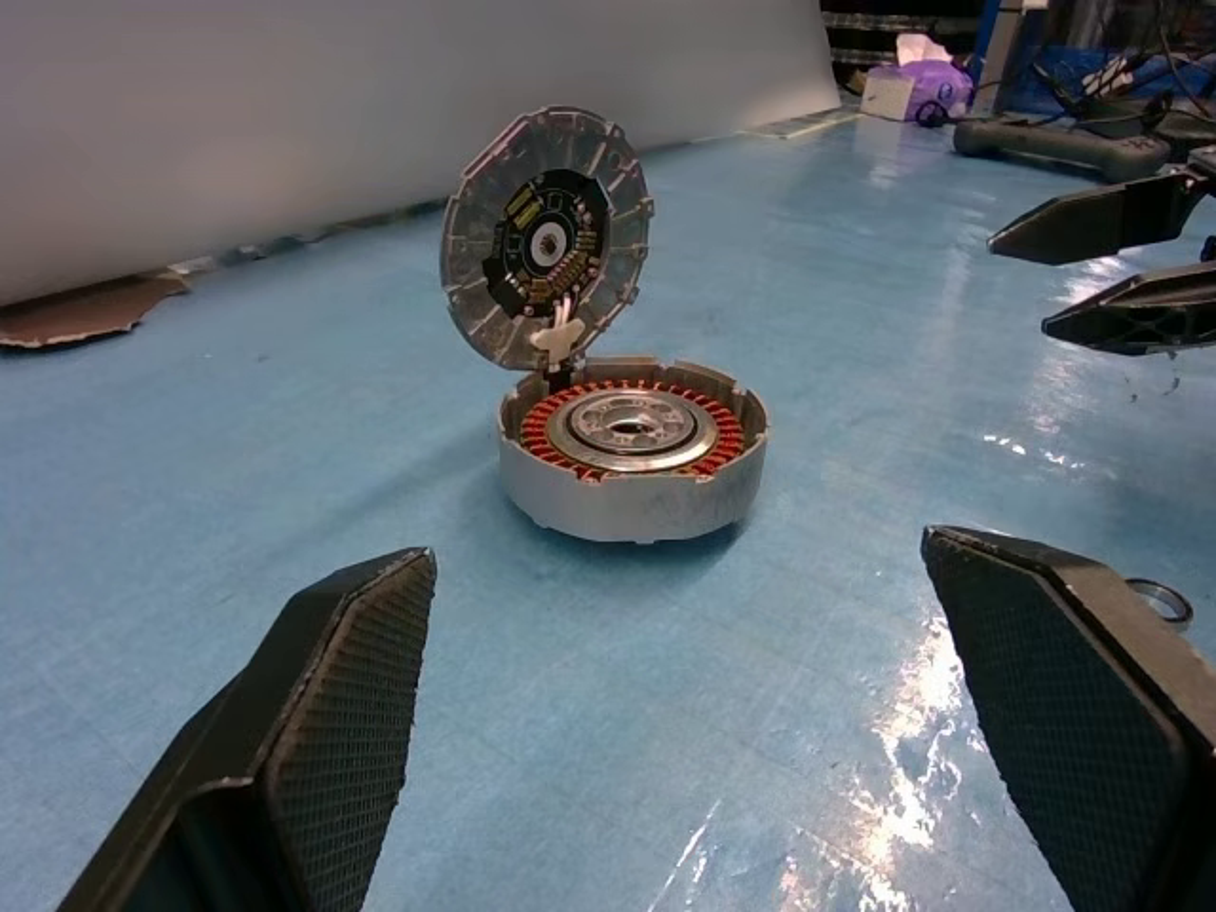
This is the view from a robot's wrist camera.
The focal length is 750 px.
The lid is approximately 8.9 cm in width.
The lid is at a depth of 25.6 cm.
